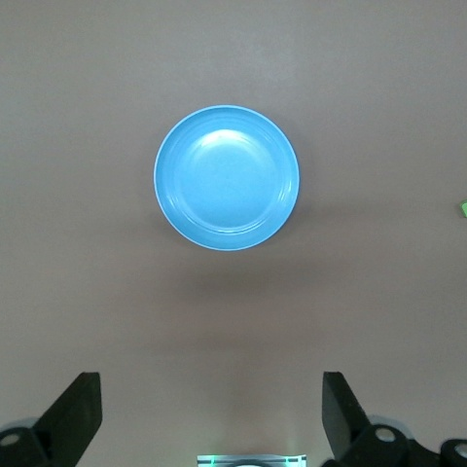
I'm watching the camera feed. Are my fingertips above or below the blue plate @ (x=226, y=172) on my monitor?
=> below
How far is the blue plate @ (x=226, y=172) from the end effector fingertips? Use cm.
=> 39.2
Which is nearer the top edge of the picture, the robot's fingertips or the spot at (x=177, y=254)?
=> the spot at (x=177, y=254)
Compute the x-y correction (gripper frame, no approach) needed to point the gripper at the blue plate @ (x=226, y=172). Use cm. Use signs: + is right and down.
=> -0.5, -12.0
